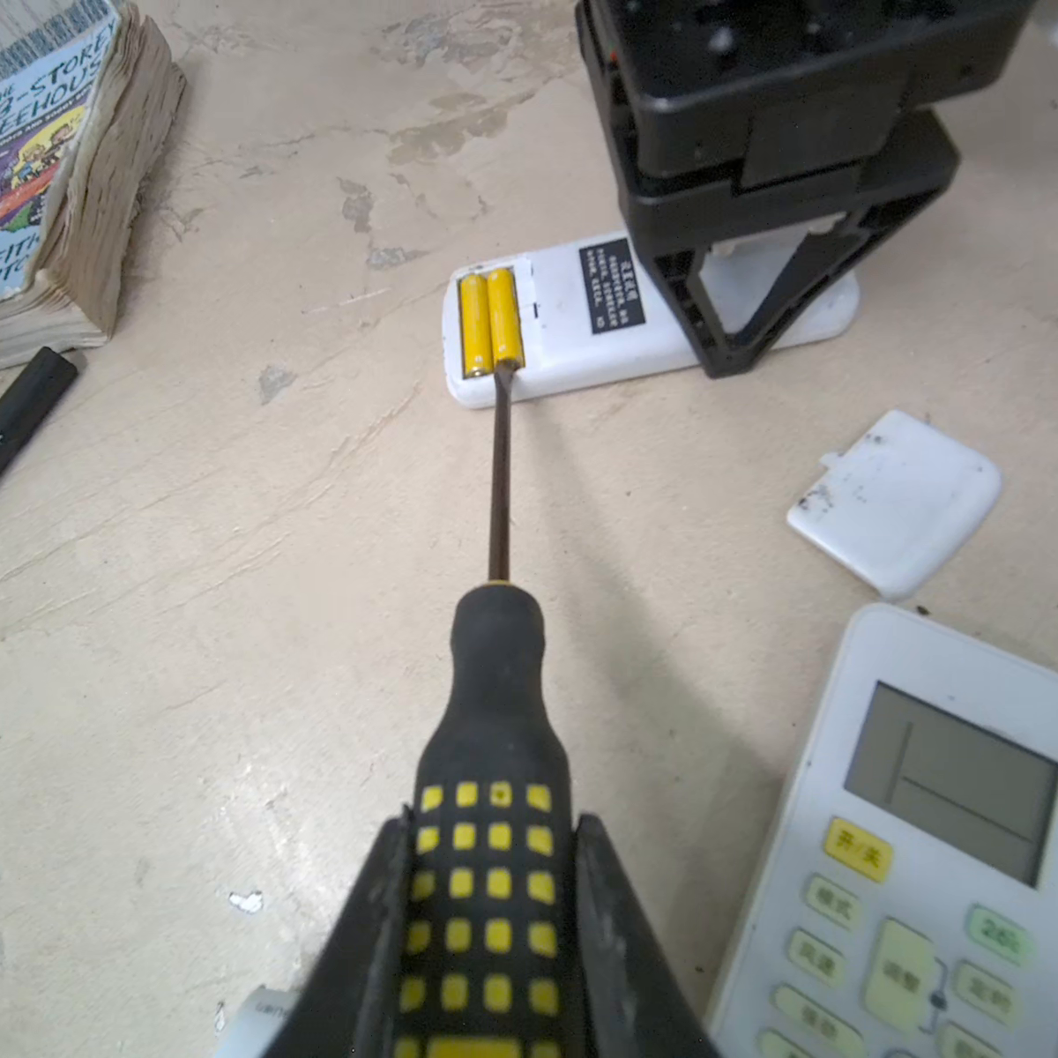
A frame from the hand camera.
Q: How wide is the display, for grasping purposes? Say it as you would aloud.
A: One inch.
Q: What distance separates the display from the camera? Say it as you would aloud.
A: Five inches.
